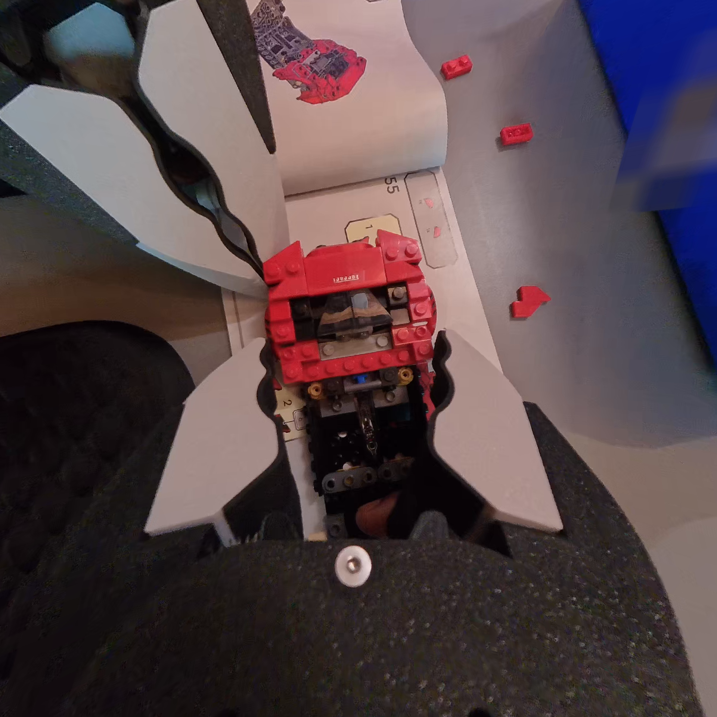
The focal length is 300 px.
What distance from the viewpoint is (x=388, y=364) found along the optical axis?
0.130m

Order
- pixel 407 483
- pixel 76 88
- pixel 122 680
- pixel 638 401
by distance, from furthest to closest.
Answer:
pixel 638 401 > pixel 407 483 > pixel 76 88 > pixel 122 680

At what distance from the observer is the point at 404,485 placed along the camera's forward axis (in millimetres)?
128

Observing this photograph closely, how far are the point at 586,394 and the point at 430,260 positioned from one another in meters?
0.103

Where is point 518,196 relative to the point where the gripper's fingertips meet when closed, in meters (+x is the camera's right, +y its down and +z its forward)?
(0.089, -0.079, 0.021)

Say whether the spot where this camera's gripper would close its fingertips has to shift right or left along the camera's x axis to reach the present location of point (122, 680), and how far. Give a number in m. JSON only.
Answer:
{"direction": "left", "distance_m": 0.029}

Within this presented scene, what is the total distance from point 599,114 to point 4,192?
1.064 feet

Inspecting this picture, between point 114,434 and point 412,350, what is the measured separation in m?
0.128

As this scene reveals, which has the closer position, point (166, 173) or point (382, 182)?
point (166, 173)

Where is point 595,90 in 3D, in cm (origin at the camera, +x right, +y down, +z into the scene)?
(13.9, -15.7, 17.6)

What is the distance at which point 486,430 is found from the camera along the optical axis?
3.11 inches

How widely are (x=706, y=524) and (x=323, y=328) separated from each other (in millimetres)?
202

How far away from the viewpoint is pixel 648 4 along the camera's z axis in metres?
0.145

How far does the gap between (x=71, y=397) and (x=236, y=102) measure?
0.130 metres

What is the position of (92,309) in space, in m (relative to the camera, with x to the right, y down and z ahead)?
(-0.132, -0.024, 0.149)

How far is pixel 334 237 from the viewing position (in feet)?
0.512

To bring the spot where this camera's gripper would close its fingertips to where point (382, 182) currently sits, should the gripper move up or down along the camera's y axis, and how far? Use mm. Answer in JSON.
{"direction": "up", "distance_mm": 85}

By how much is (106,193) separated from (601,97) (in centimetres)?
25.5

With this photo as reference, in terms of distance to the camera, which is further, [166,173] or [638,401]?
[638,401]

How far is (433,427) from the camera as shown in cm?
8.0

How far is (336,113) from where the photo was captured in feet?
0.469

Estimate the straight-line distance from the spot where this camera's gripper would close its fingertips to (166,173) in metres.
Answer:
0.092

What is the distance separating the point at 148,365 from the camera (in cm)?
13.2

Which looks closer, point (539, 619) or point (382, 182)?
point (539, 619)

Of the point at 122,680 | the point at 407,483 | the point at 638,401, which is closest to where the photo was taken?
the point at 122,680

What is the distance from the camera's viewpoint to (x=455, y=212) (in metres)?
0.162

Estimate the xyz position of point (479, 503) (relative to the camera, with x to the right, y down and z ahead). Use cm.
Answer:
(2.5, 3.0, 6.3)
